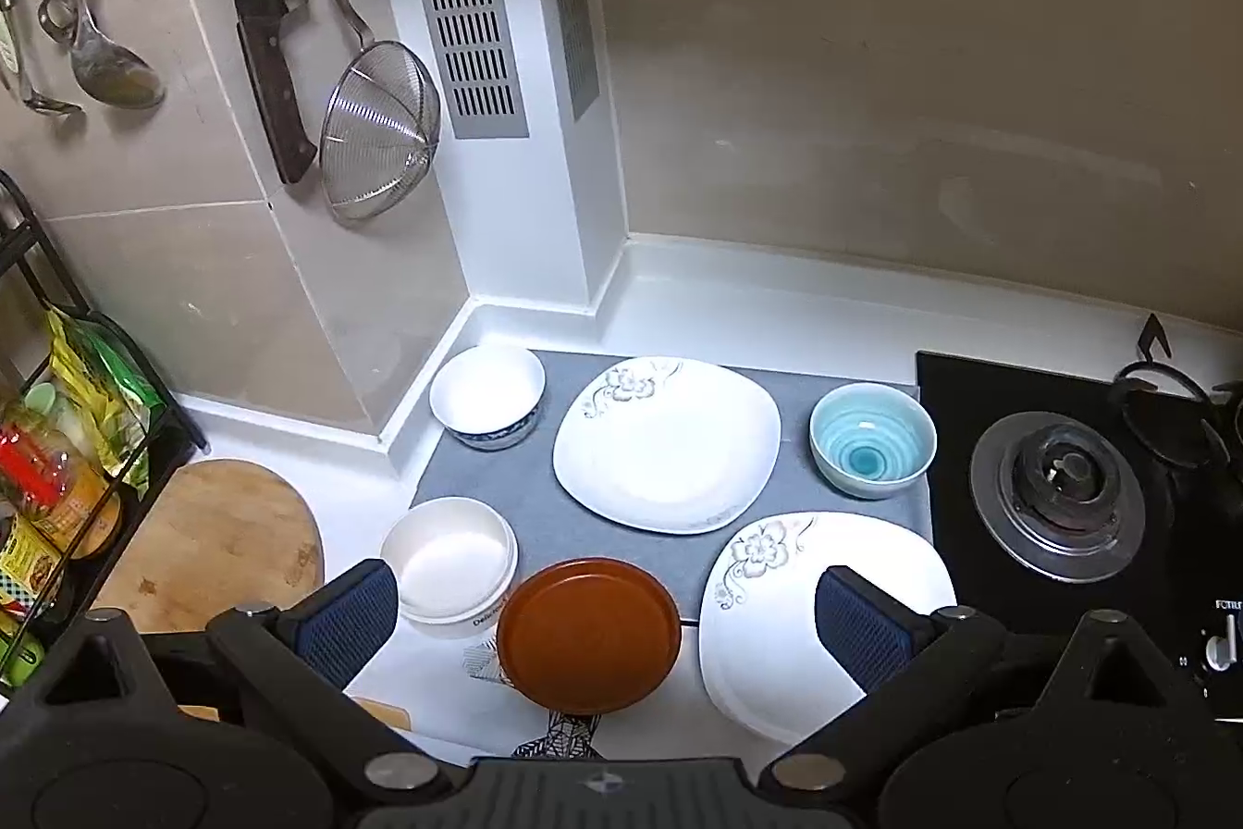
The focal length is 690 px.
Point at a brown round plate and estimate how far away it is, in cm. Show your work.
Location: (587, 636)
Endpoints: (498, 636), (680, 636)
Apparent span = 680 − 498 = 182 px
Physical span ≈ 14.9 cm
Distance = focal length × physical span / apparent span = 690 × 14.9 / 182 = 56.5 cm
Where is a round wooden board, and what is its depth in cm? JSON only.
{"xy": [215, 538], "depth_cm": 64.7}
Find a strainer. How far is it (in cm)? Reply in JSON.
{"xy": [379, 129], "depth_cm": 50.1}
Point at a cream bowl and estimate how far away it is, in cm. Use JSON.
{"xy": [450, 562], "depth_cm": 60.3}
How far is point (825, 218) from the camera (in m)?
0.75
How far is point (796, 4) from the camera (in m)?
0.58
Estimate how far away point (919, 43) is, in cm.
56.6
